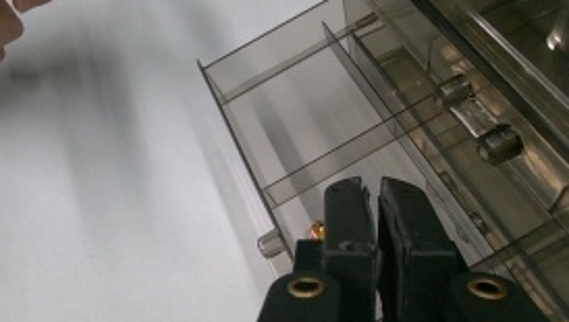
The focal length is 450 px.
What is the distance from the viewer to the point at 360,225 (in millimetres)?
83

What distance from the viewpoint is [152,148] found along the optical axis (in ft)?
0.956

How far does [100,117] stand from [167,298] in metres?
0.145

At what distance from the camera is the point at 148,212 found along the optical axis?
26.5 cm

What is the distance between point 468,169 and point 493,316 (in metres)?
0.133

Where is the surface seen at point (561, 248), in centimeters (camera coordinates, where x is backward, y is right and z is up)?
(-13.8, 9.0, -2.8)

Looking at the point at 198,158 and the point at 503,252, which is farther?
the point at 198,158

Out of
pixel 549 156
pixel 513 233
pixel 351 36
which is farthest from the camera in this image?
pixel 351 36

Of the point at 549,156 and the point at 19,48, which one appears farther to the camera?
the point at 19,48

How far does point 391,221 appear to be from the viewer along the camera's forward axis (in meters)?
0.085

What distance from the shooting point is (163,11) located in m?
0.365

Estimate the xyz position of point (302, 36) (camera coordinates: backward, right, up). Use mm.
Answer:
(-236, 10, 64)

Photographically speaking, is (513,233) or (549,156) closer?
(549,156)

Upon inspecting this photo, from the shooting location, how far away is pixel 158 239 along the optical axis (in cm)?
25.4

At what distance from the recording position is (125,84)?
0.330 m

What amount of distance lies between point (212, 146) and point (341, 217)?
202 mm

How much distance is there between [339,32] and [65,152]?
7.64 inches

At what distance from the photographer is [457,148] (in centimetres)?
18.3

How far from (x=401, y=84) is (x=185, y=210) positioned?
0.137m

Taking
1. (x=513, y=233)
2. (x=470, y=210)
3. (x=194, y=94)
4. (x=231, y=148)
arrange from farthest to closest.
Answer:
(x=194, y=94) > (x=231, y=148) > (x=470, y=210) > (x=513, y=233)

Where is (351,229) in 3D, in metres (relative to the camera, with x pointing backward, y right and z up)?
(-0.082, 0.013, -0.013)

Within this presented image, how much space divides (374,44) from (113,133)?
7.18 inches

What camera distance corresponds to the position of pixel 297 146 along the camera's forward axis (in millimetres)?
265
